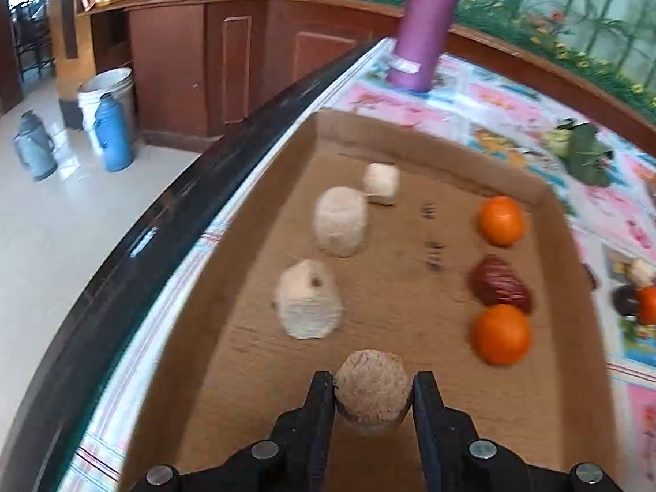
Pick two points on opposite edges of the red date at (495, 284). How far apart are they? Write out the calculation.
True size ≈ 4.1 cm
Edges: (475, 264), (524, 313)
Size in the image = sqrt((524 - 475)^2 + (313 - 264)^2) = 69 px
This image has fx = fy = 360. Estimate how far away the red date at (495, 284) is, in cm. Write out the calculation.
Depth = focal length * true size / size in the image = 360 * 4.1 / 69 = 21.4 cm
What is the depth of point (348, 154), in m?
0.277
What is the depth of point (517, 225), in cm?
23.4
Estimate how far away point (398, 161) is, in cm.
27.6
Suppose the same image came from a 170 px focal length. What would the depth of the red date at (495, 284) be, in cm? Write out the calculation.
Depth = focal length * true size / size in the image = 170 * 4.1 / 69 = 10.1 cm
